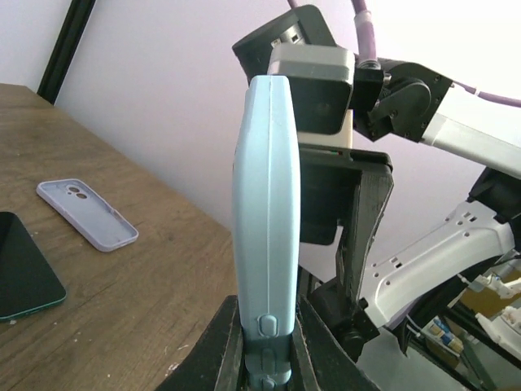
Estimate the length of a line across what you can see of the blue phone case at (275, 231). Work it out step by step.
Physical size ≈ 1.3 cm
Endpoints: (233, 231), (299, 231)
Size in the image = 299 - 233 = 66 px
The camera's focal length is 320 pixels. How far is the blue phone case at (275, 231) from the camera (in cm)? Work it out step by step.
Distance from the camera = focal length * physical size / size in the image = 320 * 1.3 / 66 = 6.3 cm
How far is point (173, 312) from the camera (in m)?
0.425
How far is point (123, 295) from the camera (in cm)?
40.0
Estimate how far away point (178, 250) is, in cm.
54.5
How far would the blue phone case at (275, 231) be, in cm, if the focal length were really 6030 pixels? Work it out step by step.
Distance from the camera = focal length * physical size / size in the image = 6030 * 1.3 / 66 = 118.8 cm
